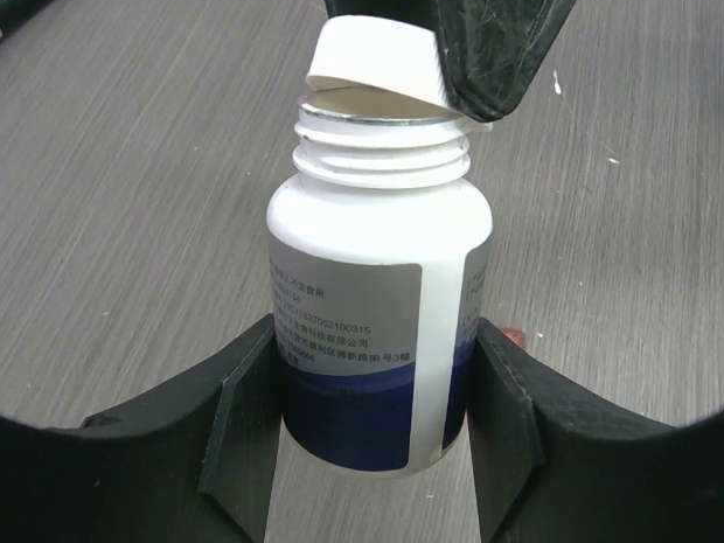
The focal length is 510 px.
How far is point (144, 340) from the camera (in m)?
0.364
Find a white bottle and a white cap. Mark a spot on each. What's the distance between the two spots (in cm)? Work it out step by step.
White bottle: at (380, 218), depth ≈ 9.8 cm
White cap: at (376, 51), depth ≈ 9.0 cm
Offset in the image plane ≈ 2.9 cm
Depth offset = 9.8 - 9.0 = 0.8 cm
Distance = √(offset in the image plane² + depth offset²) = √(2.9² + 0.8²) = 3.0 cm
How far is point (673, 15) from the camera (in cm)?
45.9
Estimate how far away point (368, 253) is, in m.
0.097
